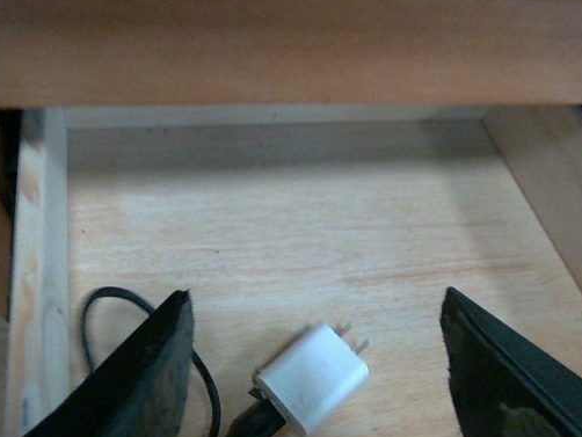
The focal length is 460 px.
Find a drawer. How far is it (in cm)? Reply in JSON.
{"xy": [297, 217], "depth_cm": 31.8}
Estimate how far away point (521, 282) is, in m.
0.320
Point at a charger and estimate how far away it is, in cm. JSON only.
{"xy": [318, 371], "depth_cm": 24.3}
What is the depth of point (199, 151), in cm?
31.9
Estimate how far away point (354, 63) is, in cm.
18.8
